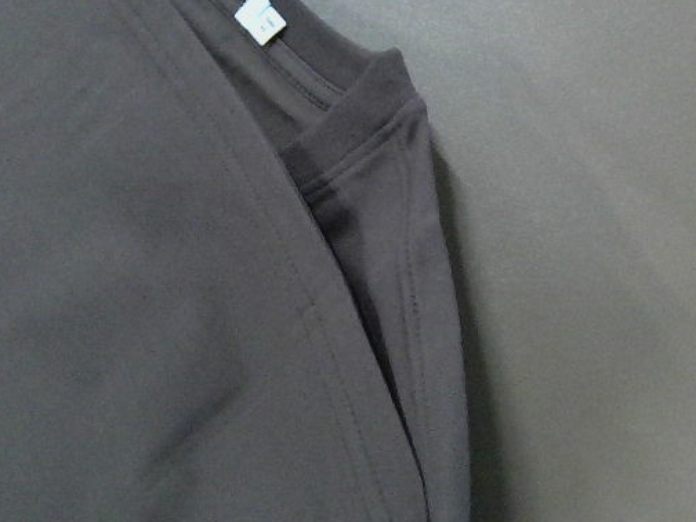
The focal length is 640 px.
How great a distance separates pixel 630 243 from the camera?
0.657ft

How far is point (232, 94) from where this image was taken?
0.234 m

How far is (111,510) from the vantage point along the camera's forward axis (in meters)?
0.245

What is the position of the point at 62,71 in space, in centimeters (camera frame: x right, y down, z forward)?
(-11.5, -7.7, 26.4)

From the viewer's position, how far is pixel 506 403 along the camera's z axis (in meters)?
0.209

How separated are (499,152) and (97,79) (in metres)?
0.161

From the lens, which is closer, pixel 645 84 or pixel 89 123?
pixel 645 84

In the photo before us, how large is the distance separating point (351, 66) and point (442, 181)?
0.167ft

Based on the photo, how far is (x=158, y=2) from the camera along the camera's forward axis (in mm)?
250

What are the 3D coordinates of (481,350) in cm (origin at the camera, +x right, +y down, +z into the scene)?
(4.5, 3.0, 21.2)

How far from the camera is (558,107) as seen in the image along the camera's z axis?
8.16 inches

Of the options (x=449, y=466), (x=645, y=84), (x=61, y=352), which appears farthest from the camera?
(x=61, y=352)

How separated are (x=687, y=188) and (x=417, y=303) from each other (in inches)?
3.65

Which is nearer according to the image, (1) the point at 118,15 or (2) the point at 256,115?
(2) the point at 256,115

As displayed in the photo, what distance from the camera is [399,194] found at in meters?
0.216

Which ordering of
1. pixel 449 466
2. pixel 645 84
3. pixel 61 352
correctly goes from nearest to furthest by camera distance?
pixel 449 466
pixel 645 84
pixel 61 352

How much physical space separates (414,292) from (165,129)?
0.116 m

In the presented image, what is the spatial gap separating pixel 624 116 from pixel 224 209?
14.2 cm

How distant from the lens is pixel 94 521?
24.7 cm

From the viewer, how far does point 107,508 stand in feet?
0.805

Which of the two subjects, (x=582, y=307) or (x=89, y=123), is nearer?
(x=582, y=307)

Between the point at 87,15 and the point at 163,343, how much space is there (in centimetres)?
13.7

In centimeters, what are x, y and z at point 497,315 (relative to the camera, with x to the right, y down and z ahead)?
(5.0, 1.8, 21.1)
